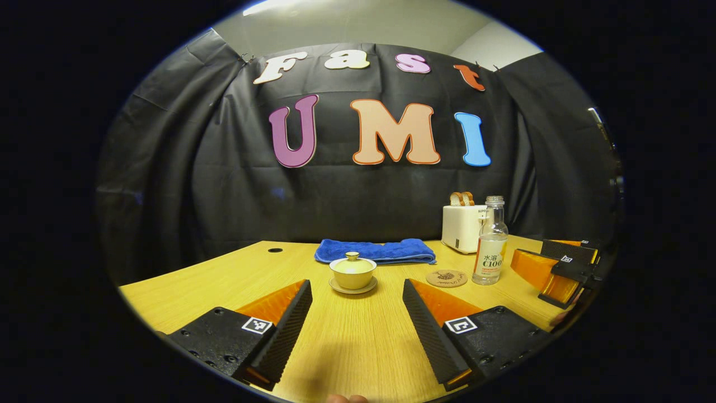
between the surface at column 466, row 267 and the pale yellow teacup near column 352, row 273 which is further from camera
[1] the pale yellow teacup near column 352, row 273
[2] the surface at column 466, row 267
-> [2]
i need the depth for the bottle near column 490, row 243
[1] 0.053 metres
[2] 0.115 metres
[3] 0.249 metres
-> [3]
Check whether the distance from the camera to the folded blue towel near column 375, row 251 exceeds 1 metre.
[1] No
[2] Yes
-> [1]
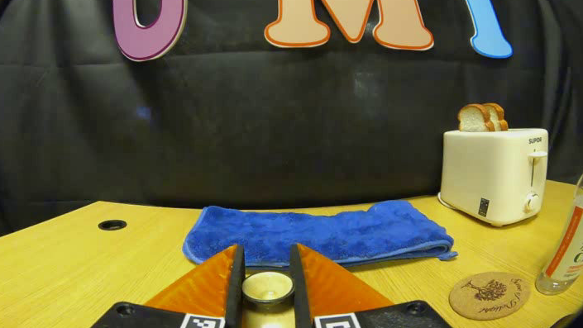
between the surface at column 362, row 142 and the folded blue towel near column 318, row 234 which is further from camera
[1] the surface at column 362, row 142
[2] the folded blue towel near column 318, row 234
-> [1]
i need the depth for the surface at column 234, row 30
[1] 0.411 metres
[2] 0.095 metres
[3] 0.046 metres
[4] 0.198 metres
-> [1]
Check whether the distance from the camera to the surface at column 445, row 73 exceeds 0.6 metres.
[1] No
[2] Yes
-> [1]
